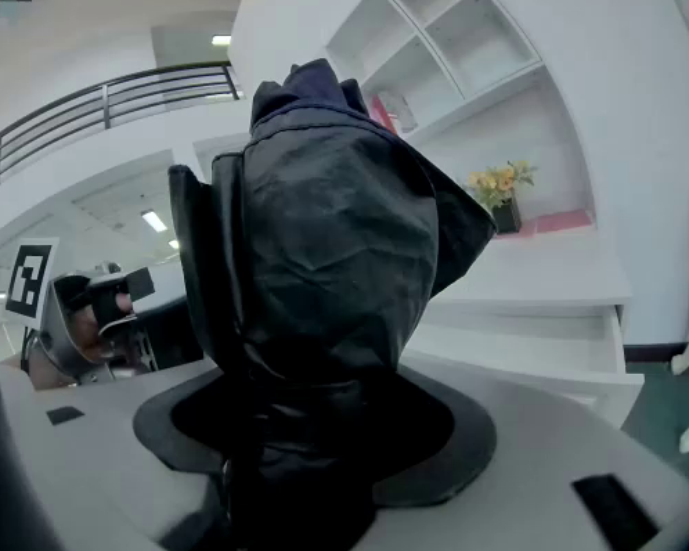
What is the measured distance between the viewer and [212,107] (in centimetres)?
148.0

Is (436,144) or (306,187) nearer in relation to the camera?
(306,187)

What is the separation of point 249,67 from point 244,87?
293mm

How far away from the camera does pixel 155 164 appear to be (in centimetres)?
142.0

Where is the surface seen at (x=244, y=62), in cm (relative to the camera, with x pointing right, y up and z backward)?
(-103.1, 228.5, -142.0)

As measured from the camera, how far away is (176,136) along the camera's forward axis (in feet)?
4.400

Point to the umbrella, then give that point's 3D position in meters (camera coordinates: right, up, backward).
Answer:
(321, 269), at (-0.008, 0.002, -0.078)

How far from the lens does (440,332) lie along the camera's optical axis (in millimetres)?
639

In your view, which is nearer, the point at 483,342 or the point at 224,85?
the point at 483,342

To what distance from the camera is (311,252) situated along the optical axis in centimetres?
7.6

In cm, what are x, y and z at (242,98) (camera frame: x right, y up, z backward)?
(-115.2, 205.4, -175.4)

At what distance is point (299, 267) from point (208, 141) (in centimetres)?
236.6

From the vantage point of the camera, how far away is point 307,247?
0.249ft

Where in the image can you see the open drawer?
(527, 341)

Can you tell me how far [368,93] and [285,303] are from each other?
114.5 centimetres

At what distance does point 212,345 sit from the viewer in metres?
0.076

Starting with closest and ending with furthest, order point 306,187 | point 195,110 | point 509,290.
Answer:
point 306,187
point 509,290
point 195,110

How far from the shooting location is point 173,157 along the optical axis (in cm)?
137.7

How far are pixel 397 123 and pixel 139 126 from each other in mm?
2304
